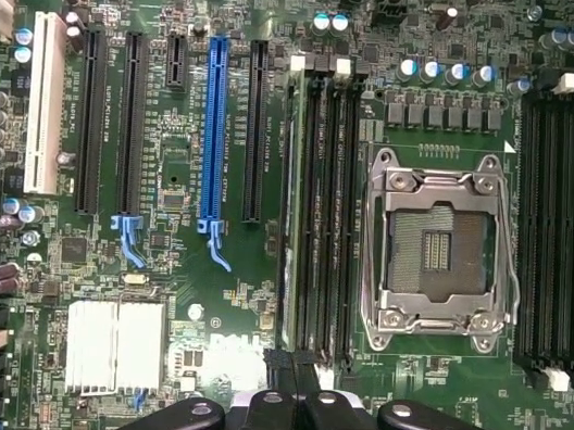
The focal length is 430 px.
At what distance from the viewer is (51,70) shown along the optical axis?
0.643ft

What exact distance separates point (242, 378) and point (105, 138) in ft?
0.46

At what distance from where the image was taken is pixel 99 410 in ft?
0.69

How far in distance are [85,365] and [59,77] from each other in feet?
0.46

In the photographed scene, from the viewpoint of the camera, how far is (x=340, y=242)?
0.22 meters

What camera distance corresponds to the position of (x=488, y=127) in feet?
0.74

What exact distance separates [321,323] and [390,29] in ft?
0.52

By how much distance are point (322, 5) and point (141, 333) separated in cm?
19.0

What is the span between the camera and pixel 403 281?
0.729 feet

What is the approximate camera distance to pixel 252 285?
0.714ft

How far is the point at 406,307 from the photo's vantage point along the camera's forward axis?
0.722ft

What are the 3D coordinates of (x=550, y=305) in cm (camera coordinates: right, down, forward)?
(13.9, 4.8, 23.1)

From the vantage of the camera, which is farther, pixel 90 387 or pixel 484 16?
pixel 484 16

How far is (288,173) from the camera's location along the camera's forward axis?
21.8 centimetres

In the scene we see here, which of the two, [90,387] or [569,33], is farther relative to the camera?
[569,33]

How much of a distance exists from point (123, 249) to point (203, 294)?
46 millimetres

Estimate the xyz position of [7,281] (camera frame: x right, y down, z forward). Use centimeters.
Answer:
(-13.5, 3.2, 20.1)

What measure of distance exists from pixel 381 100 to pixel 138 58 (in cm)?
12.5

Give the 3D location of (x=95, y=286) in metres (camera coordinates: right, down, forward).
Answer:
(-0.096, 0.036, 0.211)

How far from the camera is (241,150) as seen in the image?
0.22m
